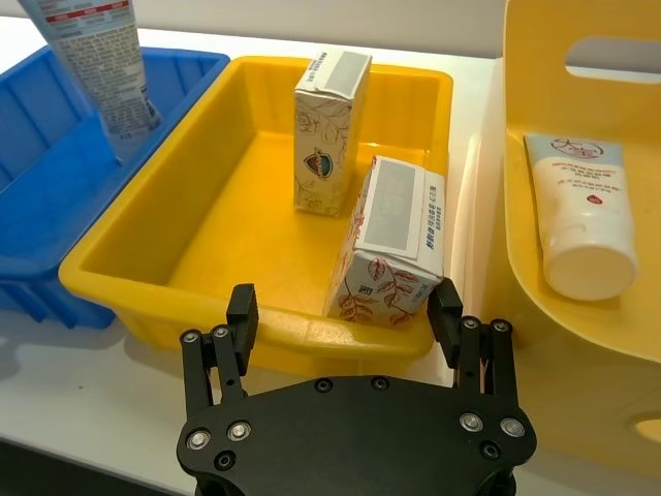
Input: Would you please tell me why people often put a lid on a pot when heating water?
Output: A lid keeps heat and steam in, so the water boils sooner.
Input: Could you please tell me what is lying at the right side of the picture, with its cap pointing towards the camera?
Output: A squeeze tube
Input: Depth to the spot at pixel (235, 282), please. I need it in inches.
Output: 10.3
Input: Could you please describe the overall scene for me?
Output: A black two-fingered gripper reaches in from the bottom of the view towards plastic containers on a white surface. There is a blue bin on the left, a yellow one in the middle and another yellow holder on the right, with packaged products in them.
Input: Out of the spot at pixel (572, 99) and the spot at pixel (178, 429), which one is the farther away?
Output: spot at pixel (572, 99)
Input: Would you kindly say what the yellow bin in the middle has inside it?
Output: The yellow bin has two patterned cardboard boxes in it.
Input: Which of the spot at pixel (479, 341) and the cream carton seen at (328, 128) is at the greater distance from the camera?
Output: cream carton seen at (328, 128)
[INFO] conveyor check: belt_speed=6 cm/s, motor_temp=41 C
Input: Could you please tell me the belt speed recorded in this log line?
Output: The recorded belt speed is 6 cm/s.
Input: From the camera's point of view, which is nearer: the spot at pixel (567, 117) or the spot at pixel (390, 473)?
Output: spot at pixel (390, 473)
